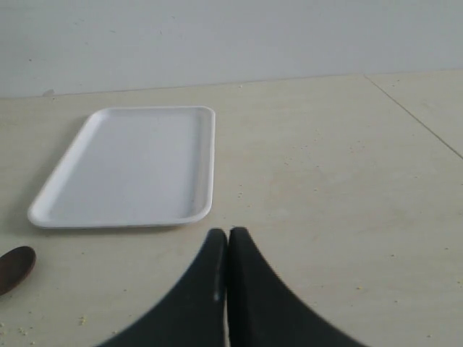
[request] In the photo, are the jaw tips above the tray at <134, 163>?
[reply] No.
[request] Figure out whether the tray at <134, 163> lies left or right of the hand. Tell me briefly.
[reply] left
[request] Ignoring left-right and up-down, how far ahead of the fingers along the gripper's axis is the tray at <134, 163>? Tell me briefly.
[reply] Estimated 33.3 centimetres.
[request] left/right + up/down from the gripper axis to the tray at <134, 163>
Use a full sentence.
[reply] It's 12.0 centimetres to the left and 9.6 centimetres down in the gripper's frame.
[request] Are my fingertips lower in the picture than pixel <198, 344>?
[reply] No.
